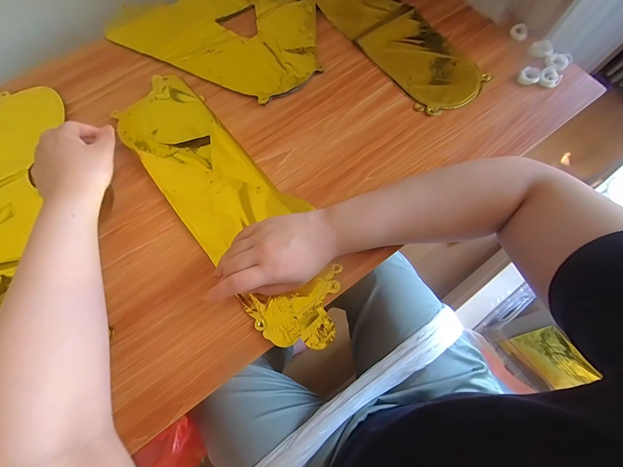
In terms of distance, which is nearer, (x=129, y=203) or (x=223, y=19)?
(x=129, y=203)

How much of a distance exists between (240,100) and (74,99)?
0.25 m

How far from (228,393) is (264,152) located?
0.41 meters

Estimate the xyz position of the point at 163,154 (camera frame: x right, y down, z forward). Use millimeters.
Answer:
(-208, -110, 412)

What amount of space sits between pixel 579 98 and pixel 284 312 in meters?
0.61

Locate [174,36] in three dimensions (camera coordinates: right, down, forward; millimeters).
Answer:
(-221, -318, 474)

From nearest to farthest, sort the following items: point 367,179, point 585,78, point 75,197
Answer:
point 75,197 → point 367,179 → point 585,78

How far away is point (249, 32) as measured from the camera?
18.59 inches

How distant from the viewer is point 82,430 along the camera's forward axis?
0.717 ft

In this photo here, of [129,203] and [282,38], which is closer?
[129,203]

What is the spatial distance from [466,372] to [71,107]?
2.449ft

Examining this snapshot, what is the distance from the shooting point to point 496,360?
632 mm

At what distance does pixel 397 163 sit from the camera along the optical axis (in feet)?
1.36

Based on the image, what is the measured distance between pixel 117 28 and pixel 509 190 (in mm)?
630

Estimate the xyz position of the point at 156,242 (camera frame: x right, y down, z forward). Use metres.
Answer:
(-0.198, 0.011, 0.374)

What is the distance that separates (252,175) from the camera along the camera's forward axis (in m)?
0.40

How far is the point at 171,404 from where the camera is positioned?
0.32m

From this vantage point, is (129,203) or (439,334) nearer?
(129,203)

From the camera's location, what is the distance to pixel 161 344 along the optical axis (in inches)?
13.16

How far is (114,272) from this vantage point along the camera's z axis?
0.36 meters

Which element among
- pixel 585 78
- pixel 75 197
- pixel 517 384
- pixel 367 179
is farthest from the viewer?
pixel 517 384

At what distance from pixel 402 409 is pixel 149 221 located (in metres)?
0.48

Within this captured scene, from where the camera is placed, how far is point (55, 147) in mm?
330
